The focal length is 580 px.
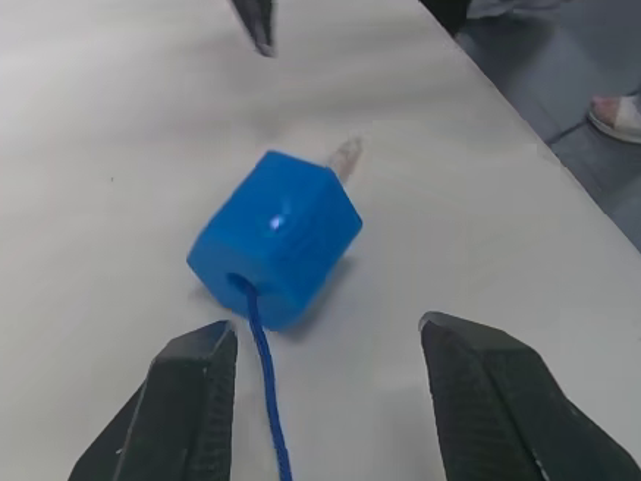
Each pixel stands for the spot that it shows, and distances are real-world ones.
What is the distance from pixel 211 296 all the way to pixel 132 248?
0.096 ft

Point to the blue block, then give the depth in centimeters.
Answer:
(276, 239), 11.8 centimeters

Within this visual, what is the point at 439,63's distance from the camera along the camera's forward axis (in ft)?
0.67

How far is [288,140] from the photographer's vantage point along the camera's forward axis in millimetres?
180

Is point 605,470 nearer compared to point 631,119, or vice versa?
point 605,470

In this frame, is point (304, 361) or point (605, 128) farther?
point (605, 128)

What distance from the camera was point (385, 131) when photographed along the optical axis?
18.0 cm

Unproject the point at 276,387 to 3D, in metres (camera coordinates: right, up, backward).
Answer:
(-0.010, -0.032, -0.124)

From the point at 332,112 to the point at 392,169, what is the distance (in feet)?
0.11

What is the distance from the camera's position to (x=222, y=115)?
19.0 cm

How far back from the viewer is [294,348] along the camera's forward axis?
0.13 m

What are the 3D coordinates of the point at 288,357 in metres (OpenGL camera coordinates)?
(-0.007, -0.026, -0.130)

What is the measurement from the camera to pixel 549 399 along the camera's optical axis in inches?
2.69

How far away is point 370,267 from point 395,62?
0.09 metres

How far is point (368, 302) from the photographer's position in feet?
0.45

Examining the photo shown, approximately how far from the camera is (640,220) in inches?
12.87

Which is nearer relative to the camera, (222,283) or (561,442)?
(561,442)

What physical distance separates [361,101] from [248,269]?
91 mm
